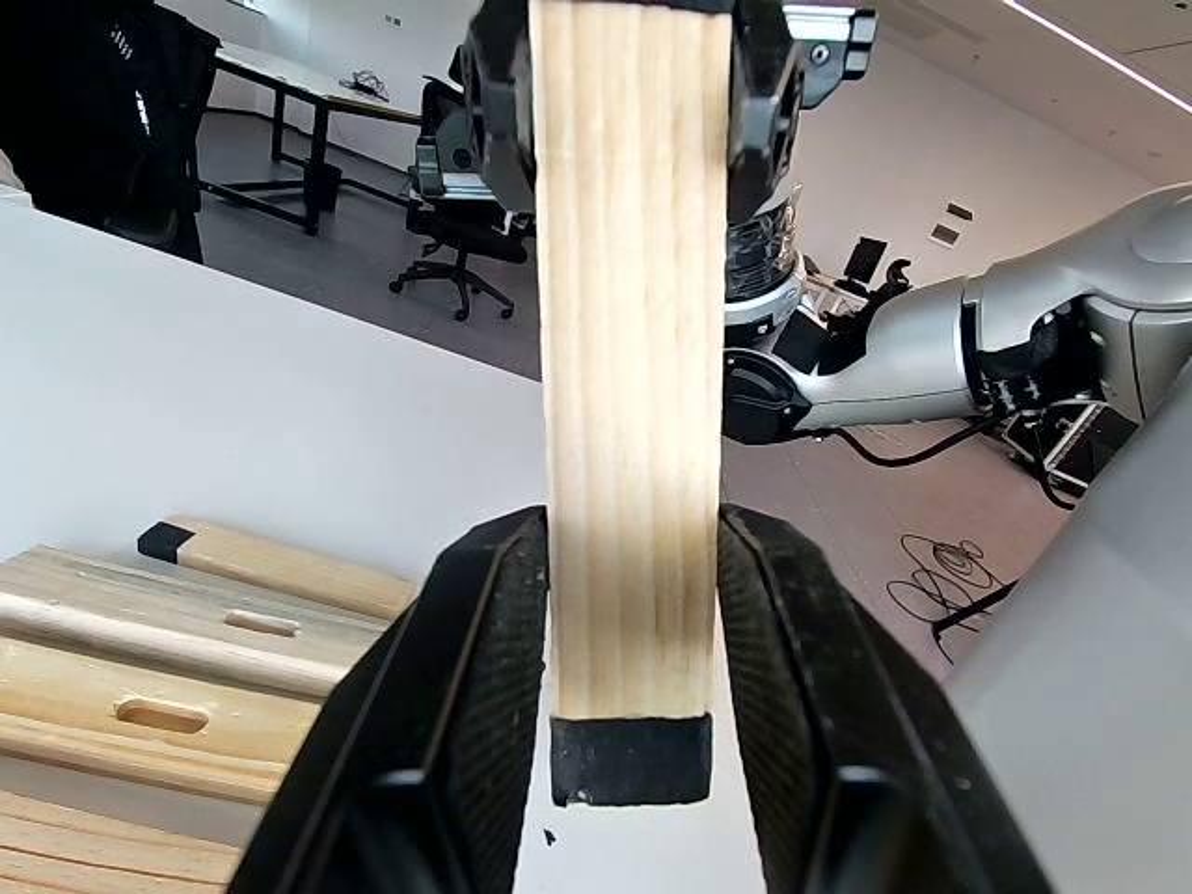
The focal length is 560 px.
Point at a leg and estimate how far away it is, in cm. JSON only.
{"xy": [632, 371], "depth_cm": 9.5}
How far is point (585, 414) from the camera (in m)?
0.095
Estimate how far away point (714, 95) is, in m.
0.092
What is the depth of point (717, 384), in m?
0.096
